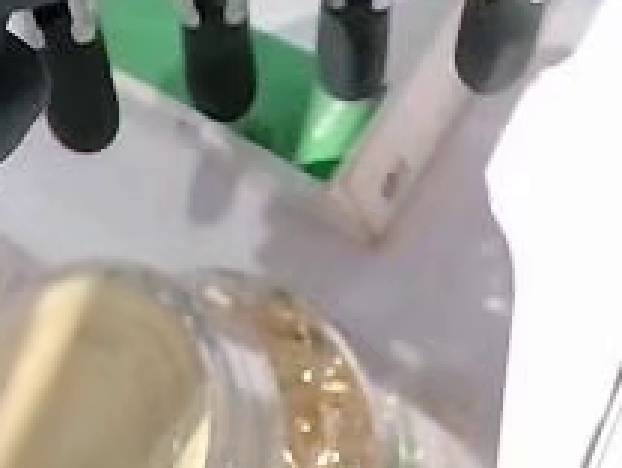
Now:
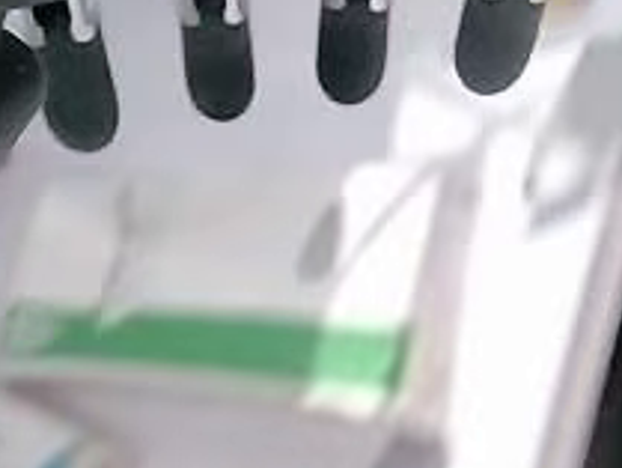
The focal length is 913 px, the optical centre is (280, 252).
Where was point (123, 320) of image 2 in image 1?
out of view
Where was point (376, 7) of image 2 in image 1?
on the gripper
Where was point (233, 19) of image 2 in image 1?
on the gripper
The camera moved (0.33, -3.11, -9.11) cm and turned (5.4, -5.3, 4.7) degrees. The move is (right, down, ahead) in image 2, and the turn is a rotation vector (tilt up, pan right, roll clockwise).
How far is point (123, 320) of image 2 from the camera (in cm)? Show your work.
Match in image 1: out of view, so can't triangulate
Estimated depth ~ 35.5 cm
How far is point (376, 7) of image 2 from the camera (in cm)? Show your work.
Match in image 1: it moves with the camera, so can't triangulate
Estimated depth ~ 14.8 cm
